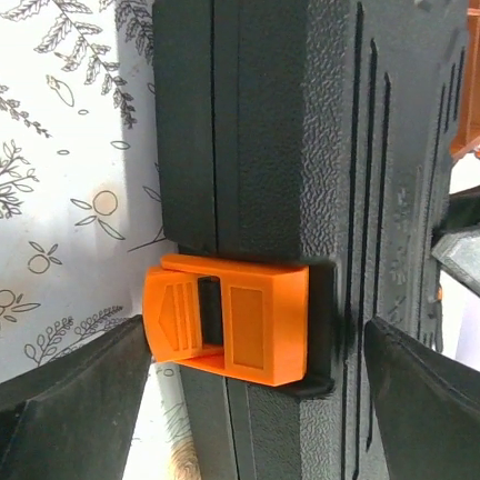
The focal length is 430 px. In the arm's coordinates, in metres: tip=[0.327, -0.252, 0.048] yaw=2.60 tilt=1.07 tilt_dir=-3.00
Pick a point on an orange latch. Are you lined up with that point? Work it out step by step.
Orange latch: pixel (266, 298)
Going straight down, the gripper lands at: (257, 324)
Offset right in the image ≈ -0.019 m (measured parallel to the ground, though from here the point appears right of the landing spot)
Offset up in the image ≈ 0.019 m
Image right, in the arm's axes = (cos(yaw), sin(yaw)) = (cos(2.60), sin(2.60)) = (-0.857, 0.516)
Image up, in the arm's axes = (-sin(yaw), cos(yaw)) = (-0.516, -0.857)
Move = offset right × image right + offset up × image up = -0.019 × (-0.857, 0.516) + 0.019 × (-0.516, -0.857) = (0.006, -0.026) m
Goal = tip + move = (0.327, -0.252) + (0.006, -0.026) = (0.333, -0.278) m
Distance to move = √(0.006² + (-0.026)²) = 0.027 m
Lined up (within 0.02 m)? 0.027 ≥ 0.02, so no
